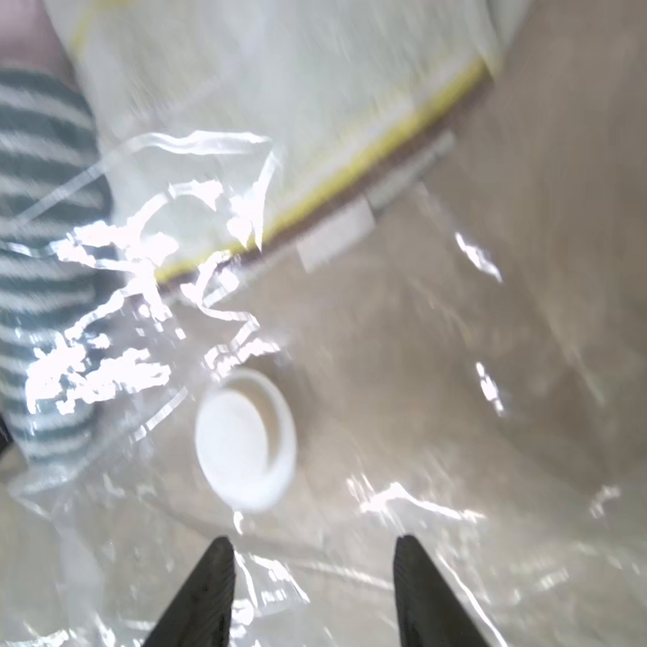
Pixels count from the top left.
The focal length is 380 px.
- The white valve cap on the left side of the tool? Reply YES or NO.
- YES
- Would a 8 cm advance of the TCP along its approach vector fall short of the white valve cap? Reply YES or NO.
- NO
